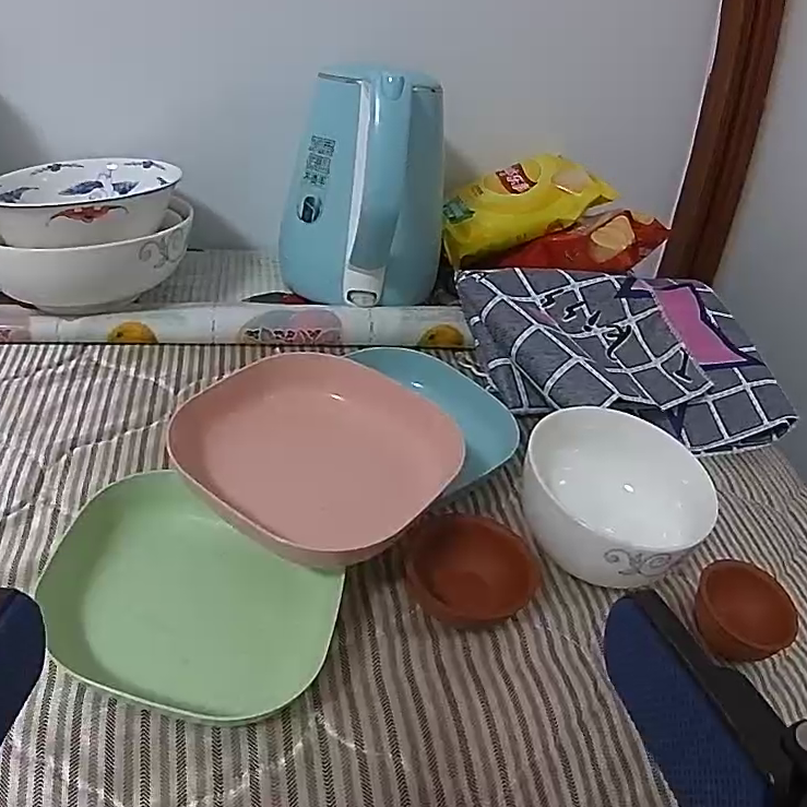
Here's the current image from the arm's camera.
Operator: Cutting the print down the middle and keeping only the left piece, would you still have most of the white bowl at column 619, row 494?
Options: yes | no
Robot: no
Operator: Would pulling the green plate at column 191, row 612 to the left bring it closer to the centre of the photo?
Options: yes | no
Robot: no
